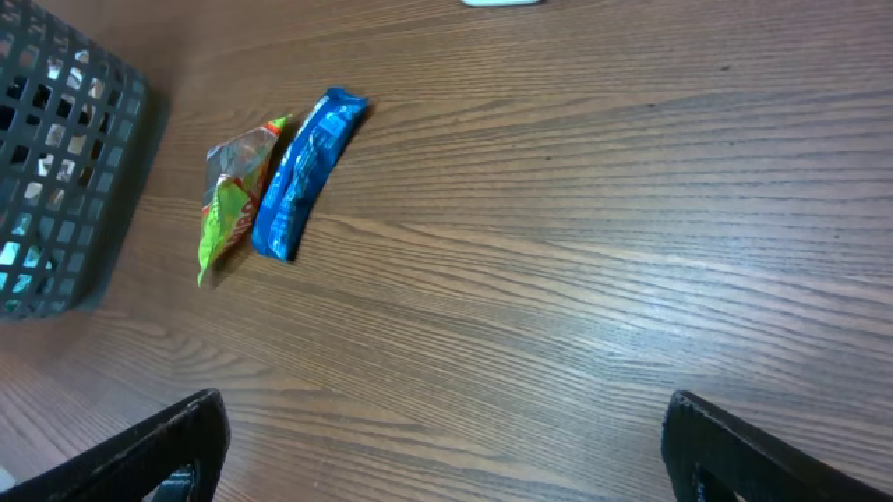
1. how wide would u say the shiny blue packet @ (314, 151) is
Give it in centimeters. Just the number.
4.7
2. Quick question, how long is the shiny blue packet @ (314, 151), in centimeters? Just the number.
18.6
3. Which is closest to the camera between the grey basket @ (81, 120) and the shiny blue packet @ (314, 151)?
shiny blue packet
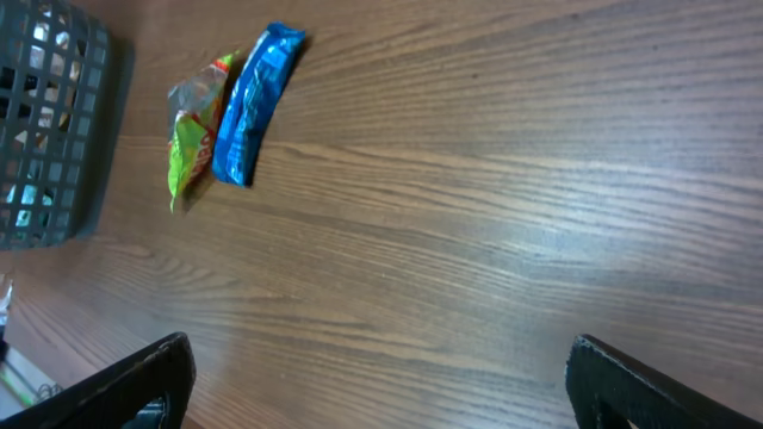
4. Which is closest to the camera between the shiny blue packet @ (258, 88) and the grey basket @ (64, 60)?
shiny blue packet
